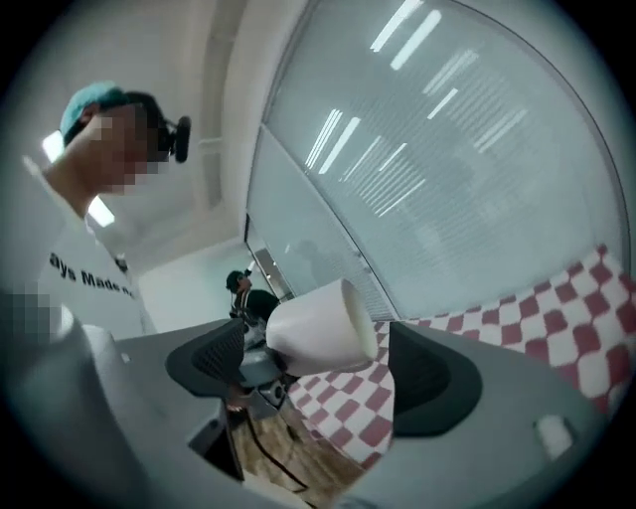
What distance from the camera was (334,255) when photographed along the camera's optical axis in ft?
2.968

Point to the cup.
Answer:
(318,327)

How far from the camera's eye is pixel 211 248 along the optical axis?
7.355 ft

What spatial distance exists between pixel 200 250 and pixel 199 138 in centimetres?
168.2

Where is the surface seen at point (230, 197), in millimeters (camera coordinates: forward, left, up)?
(2123, 1333, 860)

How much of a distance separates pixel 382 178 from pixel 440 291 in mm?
518

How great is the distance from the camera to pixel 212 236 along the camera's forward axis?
2.343m

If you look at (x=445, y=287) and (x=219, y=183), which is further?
(x=219, y=183)

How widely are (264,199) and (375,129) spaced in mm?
1098

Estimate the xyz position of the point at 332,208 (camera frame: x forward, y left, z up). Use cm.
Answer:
(78.2, -9.5, 23.2)

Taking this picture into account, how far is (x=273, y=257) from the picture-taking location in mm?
1661

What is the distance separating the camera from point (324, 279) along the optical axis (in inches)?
42.70

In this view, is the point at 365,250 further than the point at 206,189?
No

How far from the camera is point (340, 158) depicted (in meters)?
0.633

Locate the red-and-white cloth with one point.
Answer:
(556, 319)

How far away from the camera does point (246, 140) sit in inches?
44.78

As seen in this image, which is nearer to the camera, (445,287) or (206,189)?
(445,287)

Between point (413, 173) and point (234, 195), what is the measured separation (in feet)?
7.134

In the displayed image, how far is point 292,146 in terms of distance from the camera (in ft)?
2.650
